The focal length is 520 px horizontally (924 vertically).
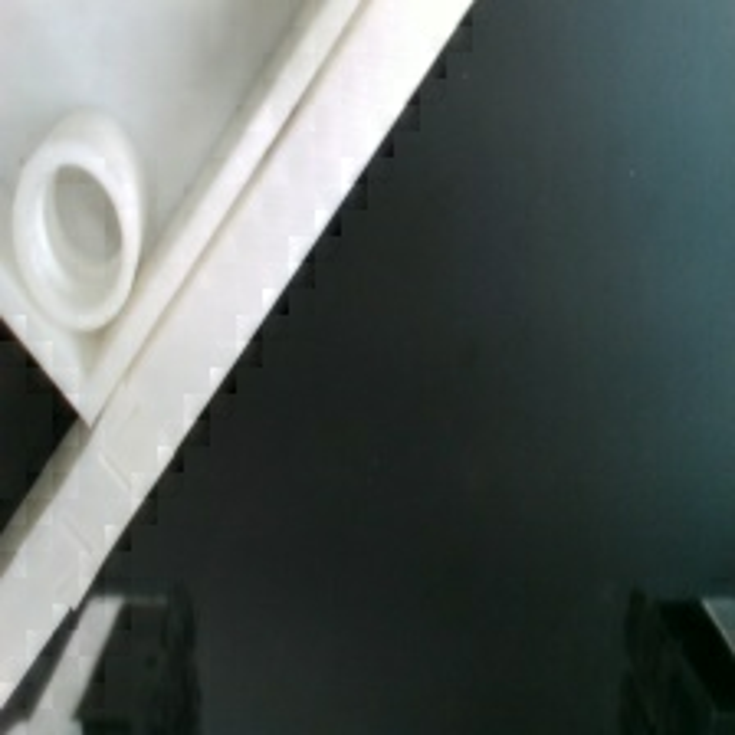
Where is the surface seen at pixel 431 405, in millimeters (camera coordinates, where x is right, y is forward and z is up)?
(26, 230, -11)

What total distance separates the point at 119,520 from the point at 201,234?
66mm

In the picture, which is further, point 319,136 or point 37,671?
point 37,671

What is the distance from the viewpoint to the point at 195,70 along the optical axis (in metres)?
0.170

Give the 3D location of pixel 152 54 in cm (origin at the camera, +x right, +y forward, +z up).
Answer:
(-7.0, 16.6, 5.5)

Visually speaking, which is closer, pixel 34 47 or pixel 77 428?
pixel 34 47

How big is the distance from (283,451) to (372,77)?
10.1 centimetres

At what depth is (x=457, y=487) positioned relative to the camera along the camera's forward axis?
9.68 inches

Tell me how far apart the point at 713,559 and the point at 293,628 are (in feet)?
0.785

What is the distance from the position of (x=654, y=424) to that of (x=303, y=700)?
19.3 cm

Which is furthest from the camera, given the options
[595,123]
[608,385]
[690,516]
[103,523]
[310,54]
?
[690,516]

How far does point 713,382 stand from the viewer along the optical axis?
0.264 meters

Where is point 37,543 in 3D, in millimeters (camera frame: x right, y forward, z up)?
(-113, 175, -34)

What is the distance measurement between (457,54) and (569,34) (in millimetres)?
45

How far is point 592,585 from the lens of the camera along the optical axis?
28.4 cm

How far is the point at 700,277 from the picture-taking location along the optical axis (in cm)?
24.5

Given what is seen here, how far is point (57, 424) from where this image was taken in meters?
0.195

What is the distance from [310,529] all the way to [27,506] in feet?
0.354

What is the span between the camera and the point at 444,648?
27.2 centimetres

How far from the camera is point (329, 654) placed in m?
0.255

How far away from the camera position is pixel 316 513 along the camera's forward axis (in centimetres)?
23.2

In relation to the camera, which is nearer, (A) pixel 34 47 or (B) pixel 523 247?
(A) pixel 34 47

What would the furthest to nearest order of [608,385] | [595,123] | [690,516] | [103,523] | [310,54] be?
[690,516] → [608,385] → [595,123] → [103,523] → [310,54]
